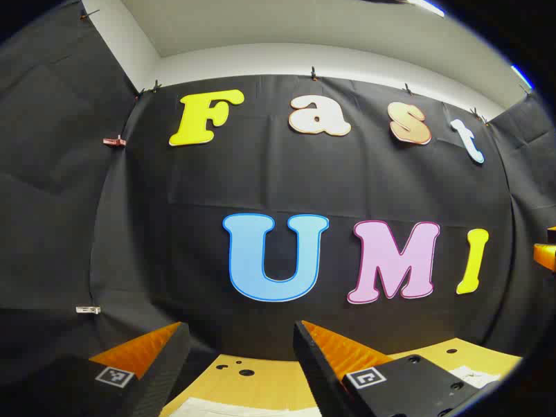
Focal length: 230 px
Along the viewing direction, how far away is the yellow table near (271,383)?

Depth: 19.4 in.

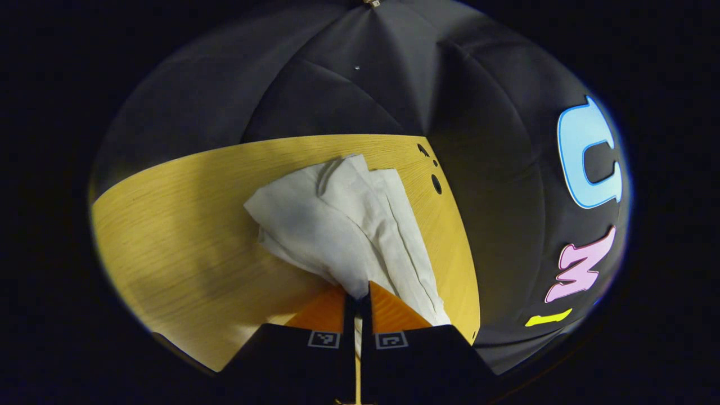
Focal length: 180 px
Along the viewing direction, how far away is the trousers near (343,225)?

Depth: 5.0 in.

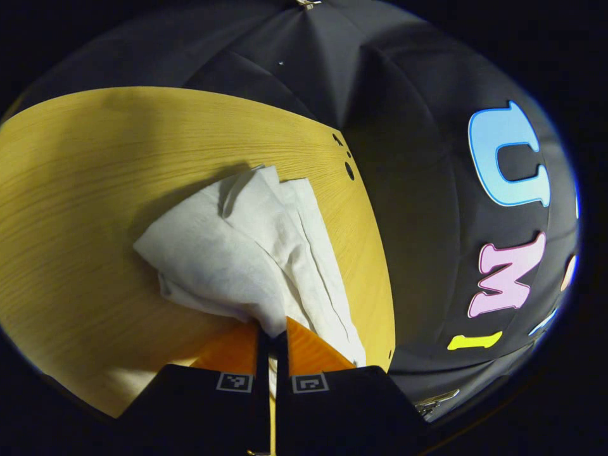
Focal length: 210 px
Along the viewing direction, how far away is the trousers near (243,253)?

Depth: 4.6 in.

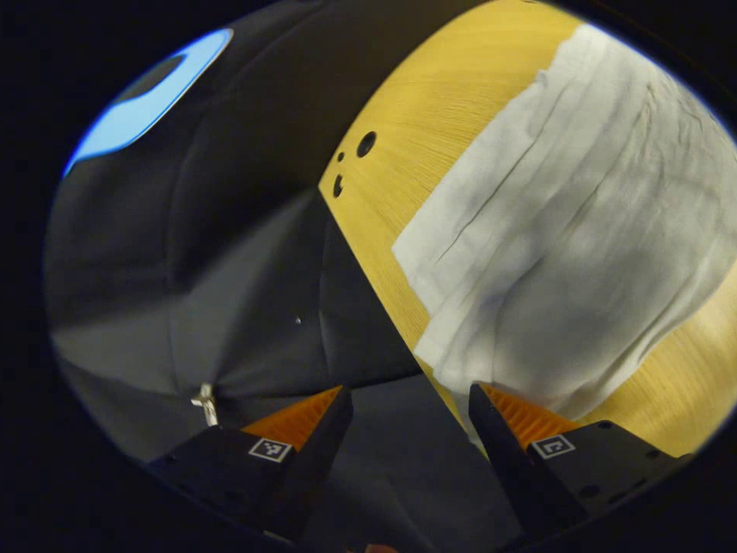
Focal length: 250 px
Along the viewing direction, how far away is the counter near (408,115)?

Depth: 9.9 in.

